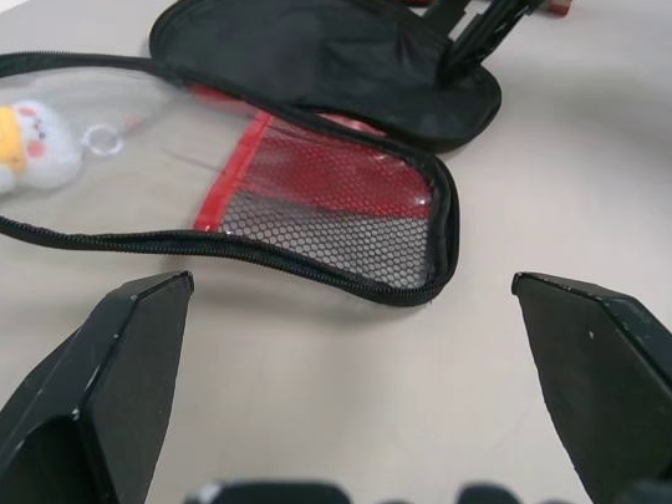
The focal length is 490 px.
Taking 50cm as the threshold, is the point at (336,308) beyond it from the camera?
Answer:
no
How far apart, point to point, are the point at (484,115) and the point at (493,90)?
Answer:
around 3.2cm
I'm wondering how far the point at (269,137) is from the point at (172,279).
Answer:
around 20.1cm
